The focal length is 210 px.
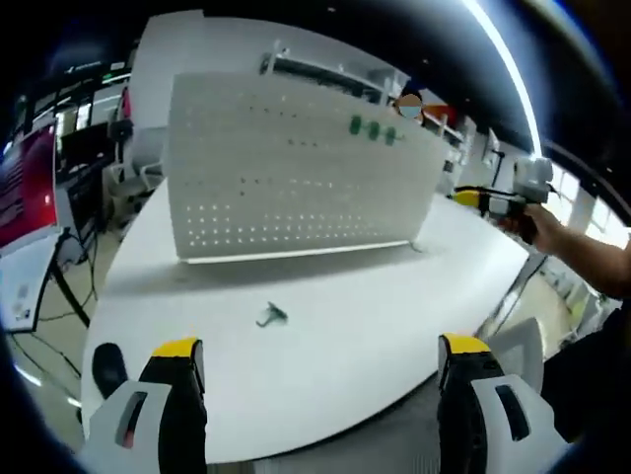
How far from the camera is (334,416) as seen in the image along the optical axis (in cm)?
20.5

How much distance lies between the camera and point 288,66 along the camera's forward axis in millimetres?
1765

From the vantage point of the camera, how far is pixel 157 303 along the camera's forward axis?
0.919ft

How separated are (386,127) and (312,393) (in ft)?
1.702

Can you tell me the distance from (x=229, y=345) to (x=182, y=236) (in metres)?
0.228

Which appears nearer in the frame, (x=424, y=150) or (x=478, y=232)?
(x=424, y=150)

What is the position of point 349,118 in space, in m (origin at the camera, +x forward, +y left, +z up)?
(0.362, -0.061, 0.242)

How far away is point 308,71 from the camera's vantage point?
190.5 centimetres

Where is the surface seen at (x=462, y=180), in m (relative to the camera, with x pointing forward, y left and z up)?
(4.075, -3.509, 1.496)

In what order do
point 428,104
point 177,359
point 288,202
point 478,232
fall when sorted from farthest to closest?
point 428,104 → point 478,232 → point 288,202 → point 177,359

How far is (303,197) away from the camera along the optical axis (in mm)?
422

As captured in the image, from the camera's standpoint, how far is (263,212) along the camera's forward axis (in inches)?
15.88

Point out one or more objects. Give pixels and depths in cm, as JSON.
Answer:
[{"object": "small green-grey hook assembly", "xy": [272, 316], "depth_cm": 33.4}, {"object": "white table", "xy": [375, 316], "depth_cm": 37.9}, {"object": "white perforated mounting plate", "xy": [296, 173], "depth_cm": 38.6}]

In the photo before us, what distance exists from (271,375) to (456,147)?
480.5cm

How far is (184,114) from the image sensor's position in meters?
0.237

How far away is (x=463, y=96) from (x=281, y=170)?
4.442 metres

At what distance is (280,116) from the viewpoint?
1.018ft

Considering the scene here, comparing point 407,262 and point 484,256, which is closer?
point 407,262
